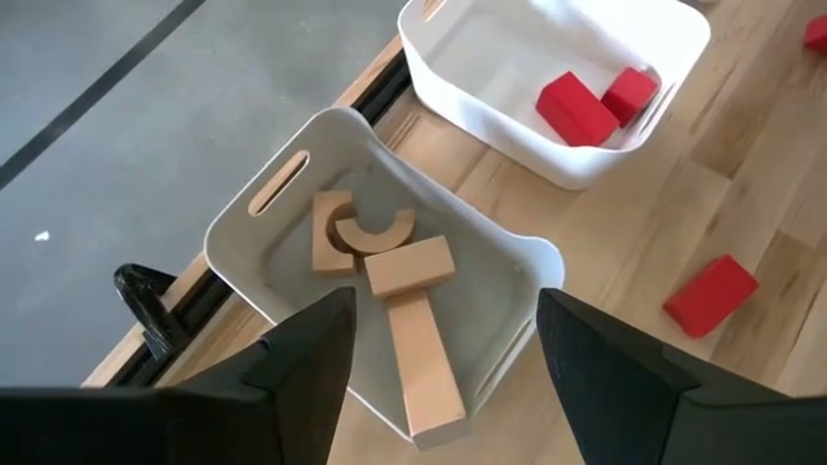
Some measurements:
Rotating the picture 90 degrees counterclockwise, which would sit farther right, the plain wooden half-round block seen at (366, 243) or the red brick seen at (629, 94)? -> the plain wooden half-round block
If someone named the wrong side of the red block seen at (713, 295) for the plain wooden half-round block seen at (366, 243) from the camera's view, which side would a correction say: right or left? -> left
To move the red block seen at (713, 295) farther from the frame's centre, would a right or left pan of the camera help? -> left
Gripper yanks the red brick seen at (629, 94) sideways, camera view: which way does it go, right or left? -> left
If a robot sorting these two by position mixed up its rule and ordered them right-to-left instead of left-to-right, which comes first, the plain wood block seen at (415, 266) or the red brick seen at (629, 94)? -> the red brick
